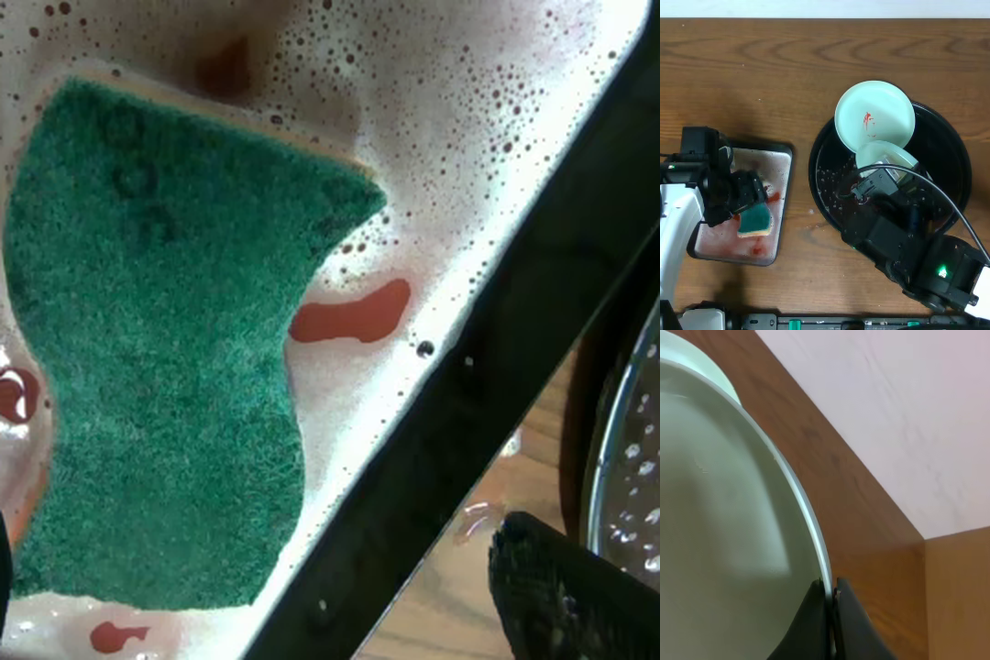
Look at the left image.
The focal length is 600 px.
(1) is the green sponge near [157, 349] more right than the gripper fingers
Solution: no
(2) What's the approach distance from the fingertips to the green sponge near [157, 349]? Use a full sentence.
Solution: Only counting the approach direction, the green sponge near [157, 349] is forward of the fingertip plane by 3.7 cm.
